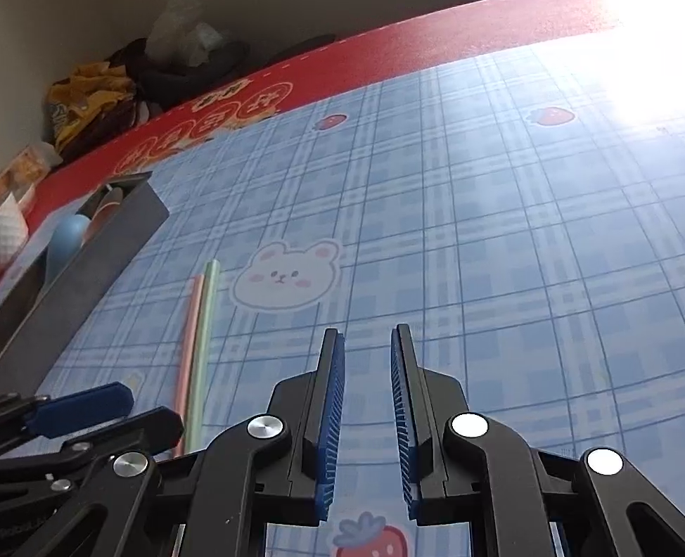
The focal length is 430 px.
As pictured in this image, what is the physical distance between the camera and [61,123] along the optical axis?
915mm

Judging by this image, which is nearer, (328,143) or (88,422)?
(88,422)

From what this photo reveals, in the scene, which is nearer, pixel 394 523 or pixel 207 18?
pixel 394 523

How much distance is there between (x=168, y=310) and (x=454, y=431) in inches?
8.61

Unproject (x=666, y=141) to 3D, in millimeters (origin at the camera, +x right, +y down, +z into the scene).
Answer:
(176, -71, 179)

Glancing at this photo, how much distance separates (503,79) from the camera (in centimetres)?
28.8

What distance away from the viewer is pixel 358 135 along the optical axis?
309 mm

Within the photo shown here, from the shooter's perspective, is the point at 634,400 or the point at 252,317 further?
the point at 252,317

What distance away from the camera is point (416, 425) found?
8.0cm

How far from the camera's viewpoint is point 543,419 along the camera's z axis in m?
0.128

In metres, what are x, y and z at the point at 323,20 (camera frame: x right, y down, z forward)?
(-0.064, -0.754, 1.120)

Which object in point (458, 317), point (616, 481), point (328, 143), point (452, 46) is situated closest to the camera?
point (616, 481)

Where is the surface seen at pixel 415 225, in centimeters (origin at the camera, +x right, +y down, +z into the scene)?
(3.7, -2.7, 21.7)

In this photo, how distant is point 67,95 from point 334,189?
3.593 feet

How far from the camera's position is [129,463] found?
0.068 m

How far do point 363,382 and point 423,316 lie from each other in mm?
37

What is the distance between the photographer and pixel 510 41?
1.093 feet

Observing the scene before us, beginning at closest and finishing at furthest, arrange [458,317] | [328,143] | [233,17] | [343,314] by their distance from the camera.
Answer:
[458,317], [343,314], [328,143], [233,17]

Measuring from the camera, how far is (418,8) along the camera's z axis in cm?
105.3

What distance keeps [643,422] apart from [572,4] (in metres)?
0.444

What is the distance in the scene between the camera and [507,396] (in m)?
0.139

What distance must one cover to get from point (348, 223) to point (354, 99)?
0.173 m

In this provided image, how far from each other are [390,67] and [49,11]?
48.38 inches
